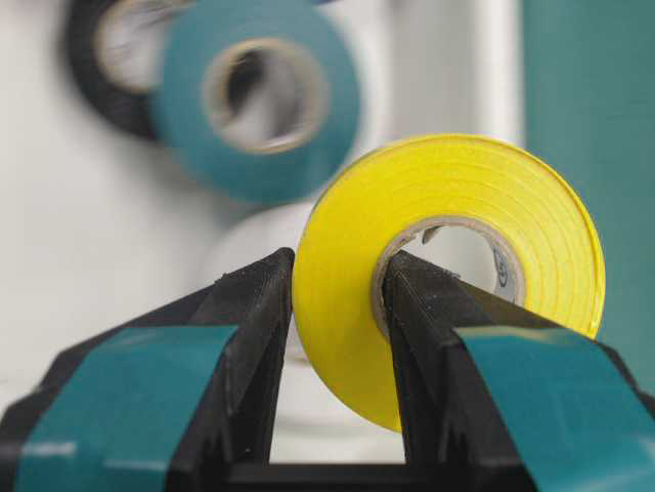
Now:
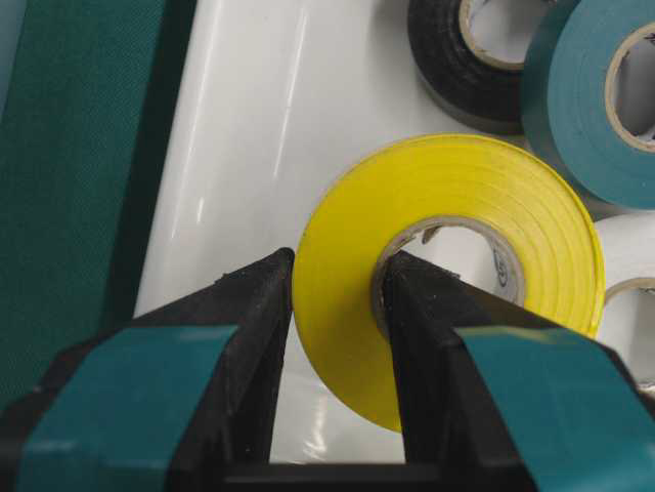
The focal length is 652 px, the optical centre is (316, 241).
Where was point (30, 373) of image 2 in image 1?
out of view
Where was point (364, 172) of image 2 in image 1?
moved
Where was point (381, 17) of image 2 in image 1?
[57, 54]
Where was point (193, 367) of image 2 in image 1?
on the gripper
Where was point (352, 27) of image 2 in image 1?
[33, 65]
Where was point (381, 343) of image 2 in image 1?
moved
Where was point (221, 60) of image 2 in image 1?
out of view
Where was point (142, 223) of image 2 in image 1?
out of view
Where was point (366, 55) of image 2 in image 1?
[49, 90]
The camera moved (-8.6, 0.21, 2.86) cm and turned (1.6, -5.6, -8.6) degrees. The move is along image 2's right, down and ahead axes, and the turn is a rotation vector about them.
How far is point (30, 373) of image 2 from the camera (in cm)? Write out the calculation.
In image 1: out of view, so can't triangulate
Estimated depth ≈ 24.9 cm
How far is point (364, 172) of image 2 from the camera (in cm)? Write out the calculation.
In image 1: it moved, so can't triangulate
Estimated depth ≈ 13.1 cm
